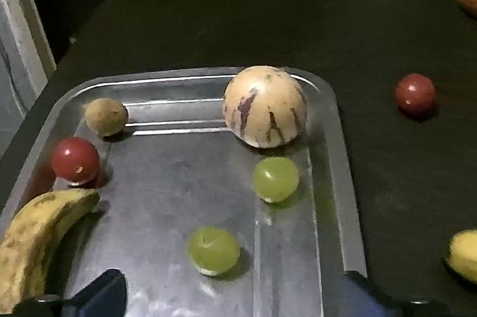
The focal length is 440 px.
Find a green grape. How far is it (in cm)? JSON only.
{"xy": [274, 174], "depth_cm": 24.3}
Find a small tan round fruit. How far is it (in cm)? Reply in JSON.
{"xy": [107, 115], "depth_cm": 28.9}
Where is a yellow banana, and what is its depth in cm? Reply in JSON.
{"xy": [38, 228], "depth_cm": 21.5}
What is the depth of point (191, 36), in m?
0.395
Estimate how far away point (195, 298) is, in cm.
21.7
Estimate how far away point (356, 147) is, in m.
0.281
